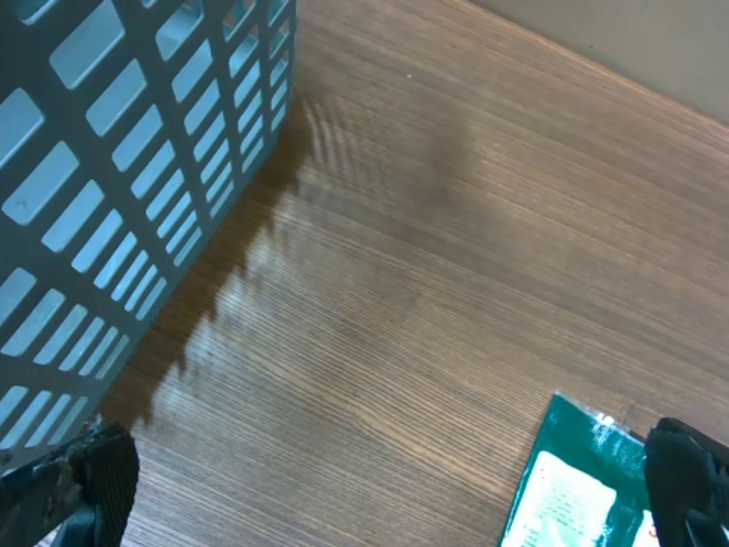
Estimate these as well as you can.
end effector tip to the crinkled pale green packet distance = 264 mm
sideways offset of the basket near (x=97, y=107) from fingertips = Left 94 mm
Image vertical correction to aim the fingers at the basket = Up
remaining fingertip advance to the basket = 93 mm
